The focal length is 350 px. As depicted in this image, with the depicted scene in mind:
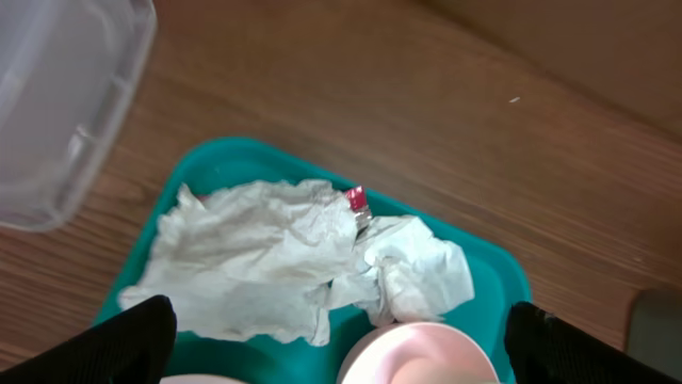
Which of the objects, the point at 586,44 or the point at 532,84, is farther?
the point at 532,84

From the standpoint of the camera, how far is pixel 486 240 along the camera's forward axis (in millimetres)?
308

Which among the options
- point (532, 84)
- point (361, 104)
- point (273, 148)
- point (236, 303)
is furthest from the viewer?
point (532, 84)

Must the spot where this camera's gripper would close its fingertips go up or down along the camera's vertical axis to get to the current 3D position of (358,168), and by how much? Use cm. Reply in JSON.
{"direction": "up", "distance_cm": 5.5}

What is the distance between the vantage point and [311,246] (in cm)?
23.2

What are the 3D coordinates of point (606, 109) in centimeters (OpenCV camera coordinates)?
(27.6, -8.7, 35.7)

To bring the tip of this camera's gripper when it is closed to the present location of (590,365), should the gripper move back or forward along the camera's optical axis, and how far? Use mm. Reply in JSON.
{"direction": "back", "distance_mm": 30}

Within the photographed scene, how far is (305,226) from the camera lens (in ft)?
0.778

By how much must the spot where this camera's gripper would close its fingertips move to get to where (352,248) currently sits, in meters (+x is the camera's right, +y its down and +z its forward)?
(0.008, 0.005, 0.151)

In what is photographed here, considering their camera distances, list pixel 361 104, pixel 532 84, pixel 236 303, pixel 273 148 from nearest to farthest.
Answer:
pixel 236 303, pixel 273 148, pixel 361 104, pixel 532 84

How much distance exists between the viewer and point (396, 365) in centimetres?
25.7

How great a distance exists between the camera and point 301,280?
0.229 metres

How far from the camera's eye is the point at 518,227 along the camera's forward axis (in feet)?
1.043

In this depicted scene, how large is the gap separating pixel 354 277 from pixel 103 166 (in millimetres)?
201

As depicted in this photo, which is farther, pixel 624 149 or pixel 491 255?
pixel 624 149

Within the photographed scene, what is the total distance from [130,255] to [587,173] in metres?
0.414

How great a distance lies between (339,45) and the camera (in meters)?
0.304

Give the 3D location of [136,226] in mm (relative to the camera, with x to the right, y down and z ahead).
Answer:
(-150, 24, 250)

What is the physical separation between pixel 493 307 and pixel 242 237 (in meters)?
0.220

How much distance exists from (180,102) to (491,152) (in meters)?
0.274

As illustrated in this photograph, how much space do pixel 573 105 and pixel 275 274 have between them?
13.37 inches

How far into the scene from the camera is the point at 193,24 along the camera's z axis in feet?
0.918

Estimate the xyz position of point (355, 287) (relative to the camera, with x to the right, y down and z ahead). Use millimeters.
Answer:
(10, 69, 254)

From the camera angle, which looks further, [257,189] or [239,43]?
[239,43]

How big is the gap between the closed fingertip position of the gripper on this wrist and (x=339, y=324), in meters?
0.187

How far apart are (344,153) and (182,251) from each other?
14.5 centimetres

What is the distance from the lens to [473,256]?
0.296 m
